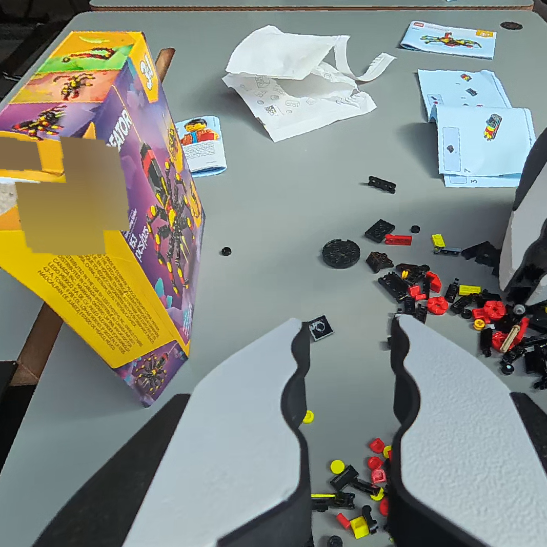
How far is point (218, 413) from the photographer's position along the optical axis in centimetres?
8.7

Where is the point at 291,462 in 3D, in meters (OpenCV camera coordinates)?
(0.003, 0.035, 0.071)

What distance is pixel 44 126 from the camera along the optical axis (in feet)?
0.75

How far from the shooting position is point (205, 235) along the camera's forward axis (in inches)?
15.41

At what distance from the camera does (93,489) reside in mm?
72

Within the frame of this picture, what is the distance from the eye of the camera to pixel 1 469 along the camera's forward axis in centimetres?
26.5

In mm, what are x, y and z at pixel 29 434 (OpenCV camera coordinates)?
(-145, 103, 270)

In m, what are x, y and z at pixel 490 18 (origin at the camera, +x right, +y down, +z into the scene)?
(0.366, -0.408, 0.717)

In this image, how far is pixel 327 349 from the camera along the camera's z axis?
28.5 centimetres

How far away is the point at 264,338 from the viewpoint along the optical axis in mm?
112

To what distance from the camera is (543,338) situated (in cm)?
25.6

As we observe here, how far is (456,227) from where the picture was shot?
0.36 metres
